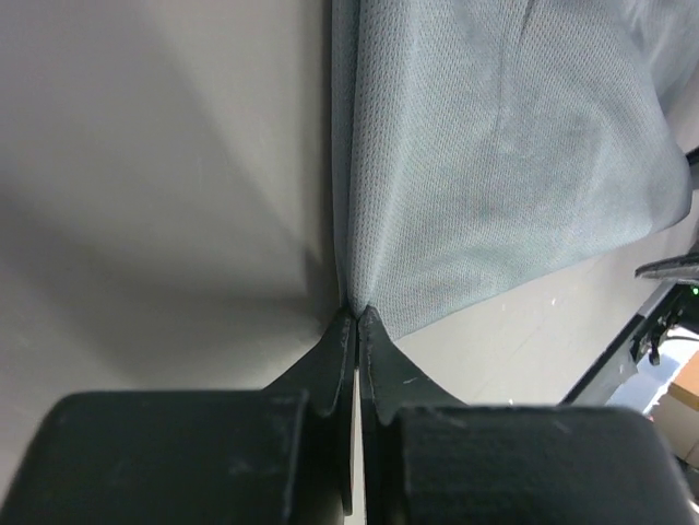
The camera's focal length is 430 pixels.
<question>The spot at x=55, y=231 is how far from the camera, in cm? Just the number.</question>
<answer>8.2</answer>
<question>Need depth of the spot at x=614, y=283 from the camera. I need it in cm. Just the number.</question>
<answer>35.4</answer>
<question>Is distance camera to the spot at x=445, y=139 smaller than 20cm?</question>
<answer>yes</answer>
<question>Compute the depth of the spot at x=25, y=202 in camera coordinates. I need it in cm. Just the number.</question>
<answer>7.7</answer>
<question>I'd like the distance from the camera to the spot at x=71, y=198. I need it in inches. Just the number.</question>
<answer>3.2</answer>
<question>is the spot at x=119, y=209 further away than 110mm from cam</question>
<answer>no</answer>
